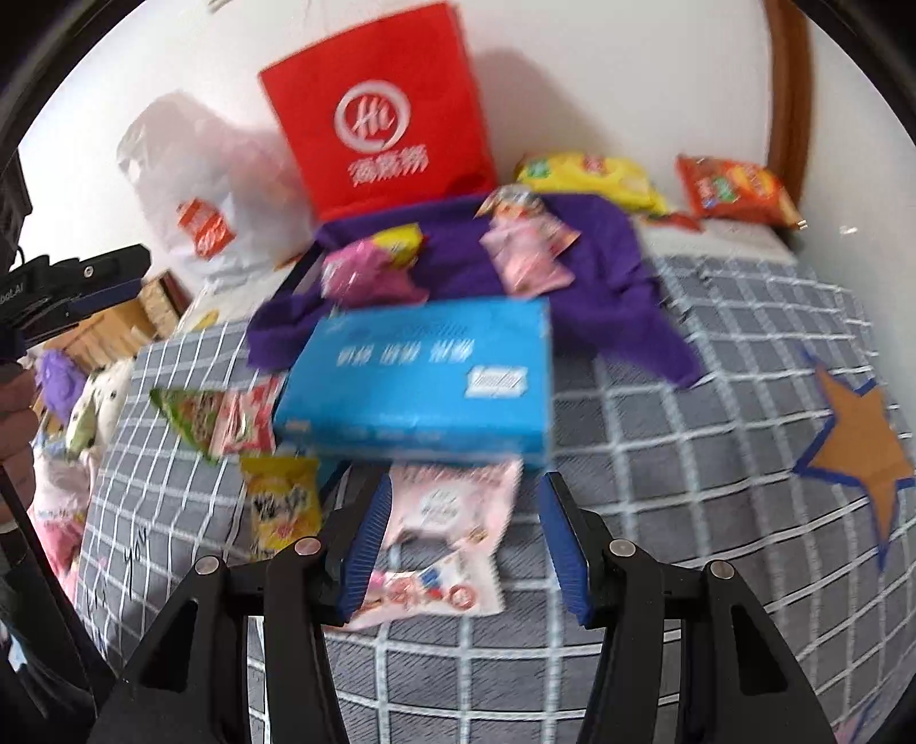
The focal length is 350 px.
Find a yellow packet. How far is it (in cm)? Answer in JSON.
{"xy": [281, 484], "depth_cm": 17.6}
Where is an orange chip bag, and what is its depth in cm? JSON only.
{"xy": [730, 189], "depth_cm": 30.4}
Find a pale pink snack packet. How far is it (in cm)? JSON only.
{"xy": [462, 507], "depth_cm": 17.4}
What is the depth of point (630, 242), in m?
0.252
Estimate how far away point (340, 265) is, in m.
0.274
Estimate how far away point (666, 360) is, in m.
0.208
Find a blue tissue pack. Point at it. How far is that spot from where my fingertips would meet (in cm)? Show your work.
Where the fingertips would meet: pixel (468, 487), depth ~ 12.9 cm
Blue tissue pack: pixel (437, 380), depth ~ 17.4 cm
Forward = object depth - fingertip depth = 17.4 - 12.9 = 4.5 cm
Right of the fingertips ~ -1.5 cm
Down from the fingertips ~ -4.1 cm
Straight-line distance = sqrt(forward**2 + right**2 + down**2) = sqrt(4.5**2 + (-1.5)**2 + (-4.1)**2) = 6.3 cm
